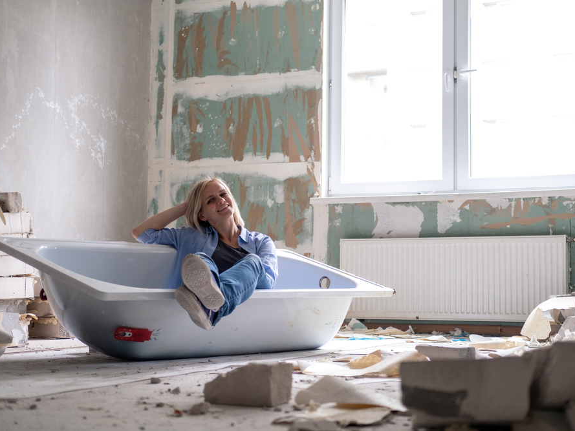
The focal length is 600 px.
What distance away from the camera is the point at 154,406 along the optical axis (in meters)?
1.30

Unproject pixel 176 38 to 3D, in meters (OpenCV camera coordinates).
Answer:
(-0.85, -1.36, 4.61)

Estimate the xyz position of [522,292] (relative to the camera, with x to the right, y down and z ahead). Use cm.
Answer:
(138, 45, 352)

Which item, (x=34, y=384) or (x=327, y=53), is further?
(x=327, y=53)

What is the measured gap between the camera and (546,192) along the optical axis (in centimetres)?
357

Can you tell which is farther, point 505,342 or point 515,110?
point 515,110

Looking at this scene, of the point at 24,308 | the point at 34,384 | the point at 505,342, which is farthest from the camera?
the point at 24,308

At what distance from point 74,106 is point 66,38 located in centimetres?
42

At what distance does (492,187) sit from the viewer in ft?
12.5

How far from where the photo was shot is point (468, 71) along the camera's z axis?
12.7 ft

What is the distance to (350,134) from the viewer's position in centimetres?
424

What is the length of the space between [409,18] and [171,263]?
2.43 m

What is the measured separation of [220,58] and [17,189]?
1.82 m

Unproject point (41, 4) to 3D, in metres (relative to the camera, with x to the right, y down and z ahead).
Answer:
(-1.45, -1.25, 3.57)

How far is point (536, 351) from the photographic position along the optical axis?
1.04 m

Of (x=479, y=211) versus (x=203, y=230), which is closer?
(x=203, y=230)

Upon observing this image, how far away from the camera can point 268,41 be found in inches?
172

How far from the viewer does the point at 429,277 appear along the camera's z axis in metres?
3.72

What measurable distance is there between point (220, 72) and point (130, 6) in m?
0.80

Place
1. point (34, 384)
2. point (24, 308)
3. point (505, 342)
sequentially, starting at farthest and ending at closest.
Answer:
1. point (24, 308)
2. point (505, 342)
3. point (34, 384)

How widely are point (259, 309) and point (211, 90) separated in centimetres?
259

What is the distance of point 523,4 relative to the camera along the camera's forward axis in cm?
381

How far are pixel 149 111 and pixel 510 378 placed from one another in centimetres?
403
